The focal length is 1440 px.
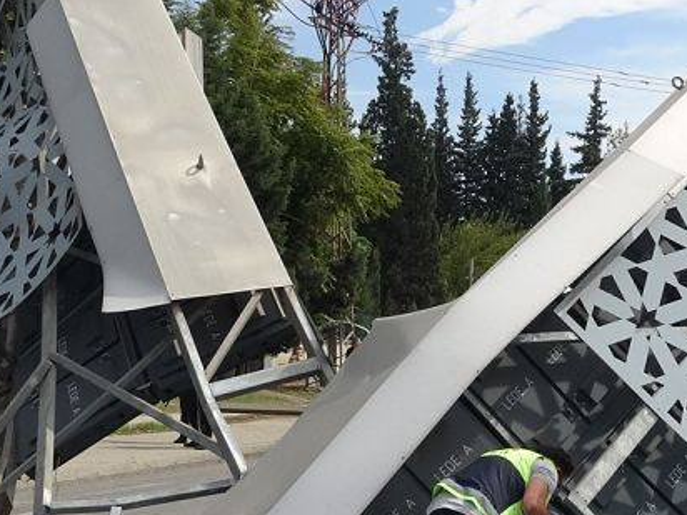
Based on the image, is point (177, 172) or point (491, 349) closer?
point (491, 349)

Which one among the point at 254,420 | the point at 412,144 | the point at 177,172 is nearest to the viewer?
the point at 177,172

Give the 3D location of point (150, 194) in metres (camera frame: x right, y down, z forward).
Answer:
(-1.12, -0.37, 8.51)

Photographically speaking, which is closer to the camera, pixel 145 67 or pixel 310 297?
pixel 145 67

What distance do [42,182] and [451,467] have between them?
3.33 meters

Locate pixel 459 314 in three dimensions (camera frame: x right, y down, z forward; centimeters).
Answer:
(58, 28, 714)

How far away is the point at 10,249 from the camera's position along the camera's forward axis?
9077 mm

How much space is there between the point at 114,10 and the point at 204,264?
1.95m

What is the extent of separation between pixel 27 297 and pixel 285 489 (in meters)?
2.50

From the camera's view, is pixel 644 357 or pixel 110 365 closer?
pixel 644 357

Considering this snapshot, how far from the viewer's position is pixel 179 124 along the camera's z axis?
8983mm

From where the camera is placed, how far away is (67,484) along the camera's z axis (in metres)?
18.8

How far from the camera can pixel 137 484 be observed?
1903 cm

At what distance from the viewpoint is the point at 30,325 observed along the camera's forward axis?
31.4 ft

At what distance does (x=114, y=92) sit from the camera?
29.1 feet

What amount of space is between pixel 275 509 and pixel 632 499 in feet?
6.83

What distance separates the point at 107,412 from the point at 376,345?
221 centimetres

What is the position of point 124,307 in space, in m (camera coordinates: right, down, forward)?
(-1.21, 0.28, 8.06)

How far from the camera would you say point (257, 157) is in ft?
124

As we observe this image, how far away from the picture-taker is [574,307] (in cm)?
738

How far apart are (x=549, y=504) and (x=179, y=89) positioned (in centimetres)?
371

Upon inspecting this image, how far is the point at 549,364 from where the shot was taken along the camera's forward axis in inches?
304

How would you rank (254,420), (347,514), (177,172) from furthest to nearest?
(254,420), (177,172), (347,514)
